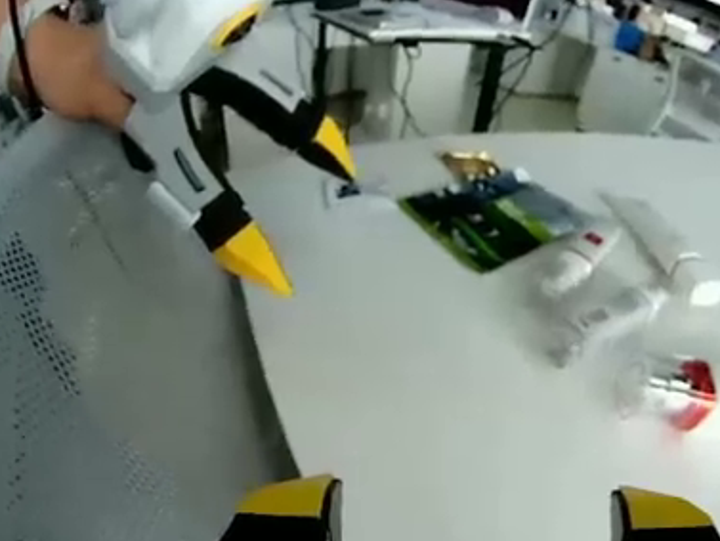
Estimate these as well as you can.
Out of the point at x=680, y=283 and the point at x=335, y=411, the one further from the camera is the point at x=680, y=283.
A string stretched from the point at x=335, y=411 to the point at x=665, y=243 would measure 12.2 inches.
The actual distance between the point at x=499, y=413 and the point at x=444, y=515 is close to 2.6 inches.
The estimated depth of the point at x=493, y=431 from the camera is 7.4 inches.
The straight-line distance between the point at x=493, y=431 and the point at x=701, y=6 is 211.3 inches.
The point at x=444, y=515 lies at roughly 6.2 inches from the camera.
